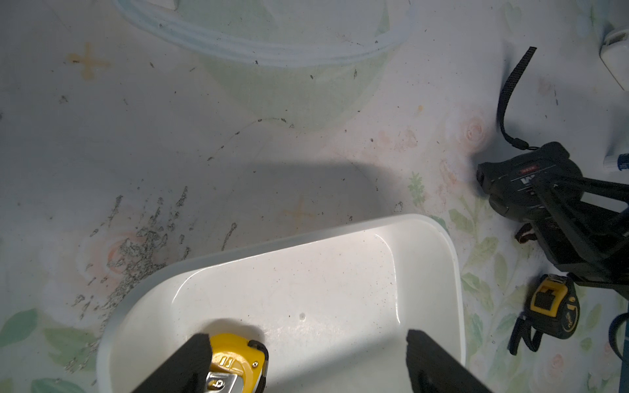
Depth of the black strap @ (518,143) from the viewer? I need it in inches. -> 11.2
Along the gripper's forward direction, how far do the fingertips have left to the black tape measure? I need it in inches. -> 5.4
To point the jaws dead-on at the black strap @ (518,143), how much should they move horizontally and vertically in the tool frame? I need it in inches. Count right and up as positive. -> [+10.8, +1.3]
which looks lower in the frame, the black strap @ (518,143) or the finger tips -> the finger tips
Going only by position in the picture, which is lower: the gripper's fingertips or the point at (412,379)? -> the point at (412,379)
